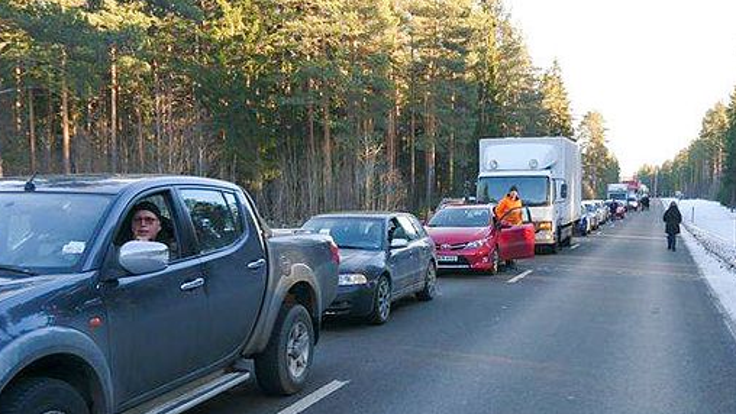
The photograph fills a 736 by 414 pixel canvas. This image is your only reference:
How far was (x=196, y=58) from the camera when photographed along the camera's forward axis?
144 feet

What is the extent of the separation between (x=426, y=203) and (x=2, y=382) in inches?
1841

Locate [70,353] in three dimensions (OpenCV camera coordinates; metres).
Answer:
(-1.59, 0.80, 4.33)

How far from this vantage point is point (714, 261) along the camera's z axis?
23942mm

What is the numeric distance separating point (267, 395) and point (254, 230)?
1.60 m

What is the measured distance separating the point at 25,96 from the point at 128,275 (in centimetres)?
4297

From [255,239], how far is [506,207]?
52.8ft

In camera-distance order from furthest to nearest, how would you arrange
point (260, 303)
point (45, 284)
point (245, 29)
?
point (245, 29) → point (260, 303) → point (45, 284)

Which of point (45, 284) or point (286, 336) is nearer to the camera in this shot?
point (45, 284)

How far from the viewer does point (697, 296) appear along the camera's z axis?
1494cm

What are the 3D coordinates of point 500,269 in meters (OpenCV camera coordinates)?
(3.58, 1.70, 20.62)

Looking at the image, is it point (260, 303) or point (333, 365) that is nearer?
point (260, 303)

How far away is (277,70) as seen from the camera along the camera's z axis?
43225mm

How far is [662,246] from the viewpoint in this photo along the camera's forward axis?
30496mm

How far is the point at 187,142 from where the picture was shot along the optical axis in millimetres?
30772

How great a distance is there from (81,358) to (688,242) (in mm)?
34419

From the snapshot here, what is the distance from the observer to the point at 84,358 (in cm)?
442

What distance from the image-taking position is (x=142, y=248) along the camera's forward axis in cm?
478

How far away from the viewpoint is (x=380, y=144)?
147 feet

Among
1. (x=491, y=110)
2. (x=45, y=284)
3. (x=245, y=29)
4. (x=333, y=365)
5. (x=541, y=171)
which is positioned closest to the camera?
(x=45, y=284)

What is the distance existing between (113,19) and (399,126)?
1118 inches

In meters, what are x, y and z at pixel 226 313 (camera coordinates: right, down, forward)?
(-1.05, 0.81, 5.99)

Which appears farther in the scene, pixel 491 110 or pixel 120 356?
pixel 491 110
